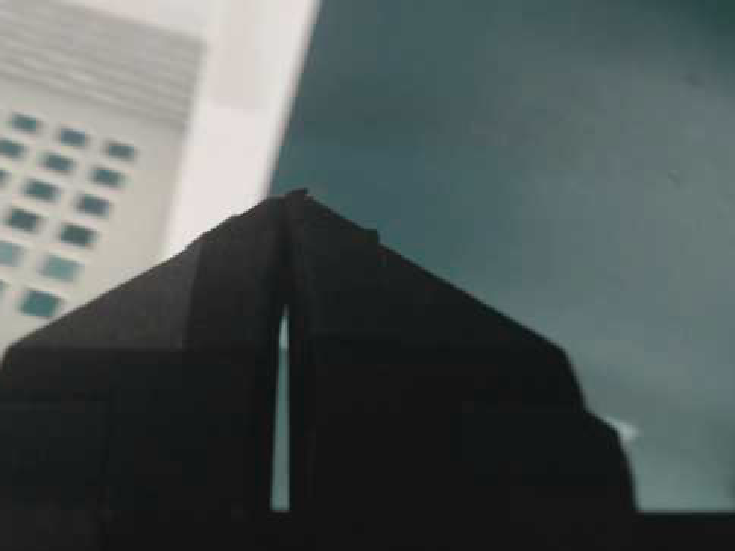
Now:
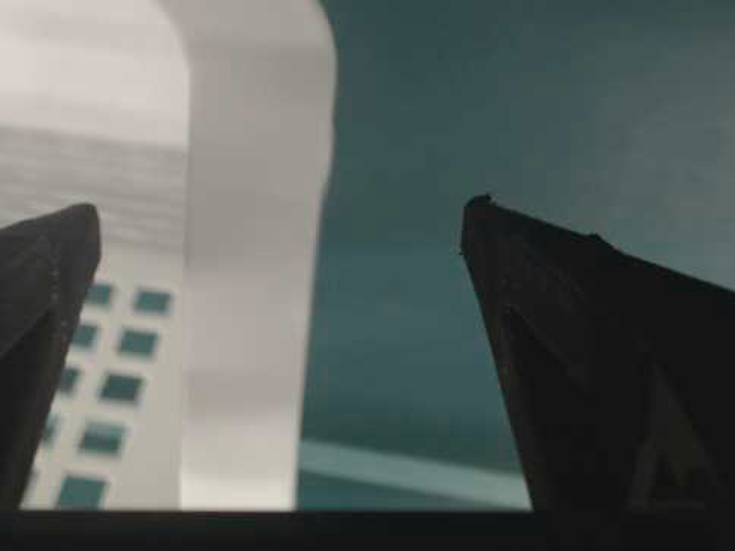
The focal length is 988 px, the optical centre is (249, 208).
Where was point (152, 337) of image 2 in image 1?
[116, 179]
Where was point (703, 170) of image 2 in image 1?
[568, 107]
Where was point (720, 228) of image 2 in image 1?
[574, 157]
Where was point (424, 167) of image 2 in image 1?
[355, 74]
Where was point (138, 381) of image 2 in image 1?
[104, 207]
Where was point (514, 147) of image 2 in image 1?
[428, 68]
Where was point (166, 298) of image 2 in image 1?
[129, 152]
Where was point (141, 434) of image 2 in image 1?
[106, 241]
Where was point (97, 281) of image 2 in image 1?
[74, 130]
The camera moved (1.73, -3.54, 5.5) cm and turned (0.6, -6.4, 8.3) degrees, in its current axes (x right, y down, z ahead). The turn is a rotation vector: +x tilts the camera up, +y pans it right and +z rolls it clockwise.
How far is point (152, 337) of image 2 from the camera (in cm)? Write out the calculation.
Match in image 1: (116, 179)
Lens distortion: small
Corrected for the turn = (116, 179) rotated by (-0.6, 6.4, -8.3) degrees = (225, 201)
Disparity in y = 201 - 337 = -136 px
Pixels from centre = 201 - 208 = -7 px
Depth = (focal length · move down - pixels from centre · move ahead) / disparity = (988 · (-3.54) - (-7) · 5.5) / (-136) = (-3497.52 - (-38.5)) / (-136) = -3459.02 / (-136) = 25.4 cm
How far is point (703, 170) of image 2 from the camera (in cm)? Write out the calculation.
Match in image 1: (568, 107)
Lens distortion: small
Corrected for the turn = (568, 107) rotated by (-0.6, 6.4, -8.3) degrees = (676, 58)
Disparity in y = 58 - 170 = -112 px
Pixels from centre = 58 - 208 = -150 px
Depth = (focal length · move down - pixels from centre · move ahead) / disparity = (988 · (-3.54) - (-150) · 5.5) / (-112) = (-3497.52 - (-825)) / (-112) = -2672.52 / (-112) = 23.9 cm
